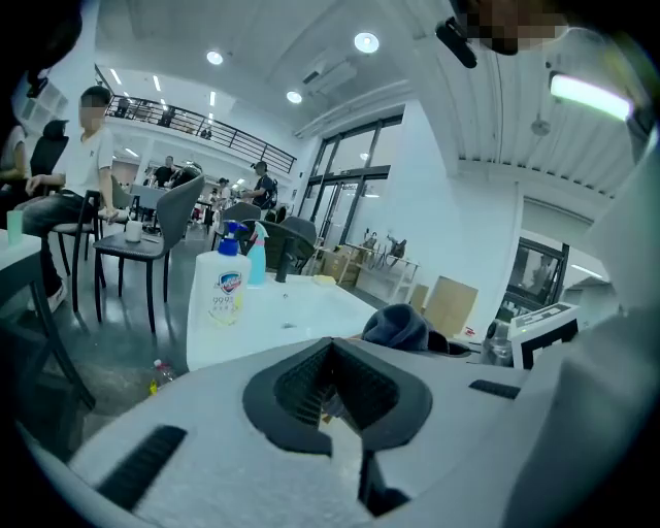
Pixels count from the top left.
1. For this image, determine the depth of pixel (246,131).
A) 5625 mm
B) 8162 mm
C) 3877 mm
C
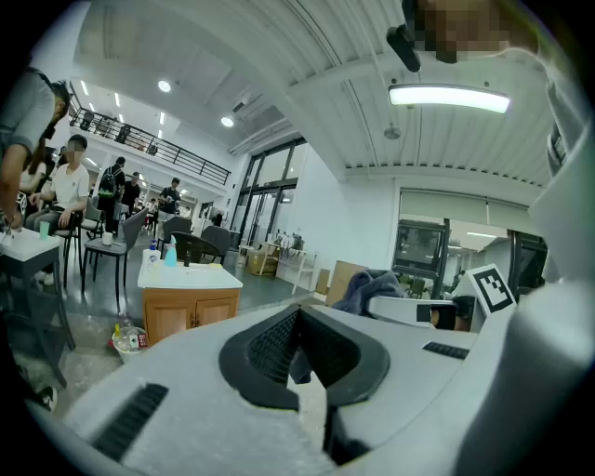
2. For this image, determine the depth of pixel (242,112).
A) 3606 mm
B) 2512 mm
A
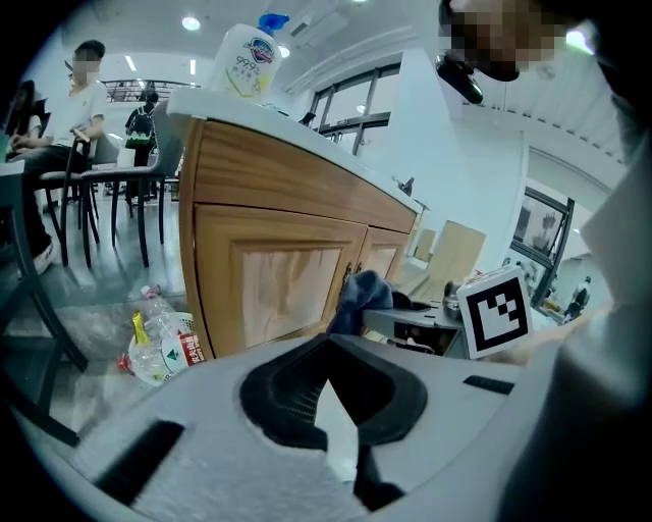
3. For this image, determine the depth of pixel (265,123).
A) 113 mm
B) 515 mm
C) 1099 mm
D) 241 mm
A
